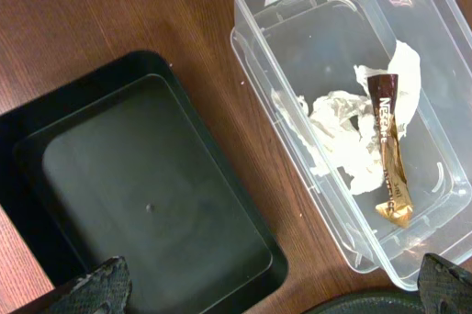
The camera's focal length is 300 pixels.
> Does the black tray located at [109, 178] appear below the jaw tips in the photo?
No.
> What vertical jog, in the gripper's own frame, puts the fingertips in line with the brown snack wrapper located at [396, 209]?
Go 12.1 cm down.
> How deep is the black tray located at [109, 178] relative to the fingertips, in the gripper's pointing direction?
20.1 cm.
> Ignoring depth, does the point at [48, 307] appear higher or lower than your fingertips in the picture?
The point at [48, 307] is lower in the picture.
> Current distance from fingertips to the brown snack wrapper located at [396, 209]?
27.9 cm in a straight line.
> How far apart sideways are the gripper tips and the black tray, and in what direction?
Close to 17.4 cm left.
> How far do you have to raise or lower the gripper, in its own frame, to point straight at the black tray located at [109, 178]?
Move 7.5 cm down.
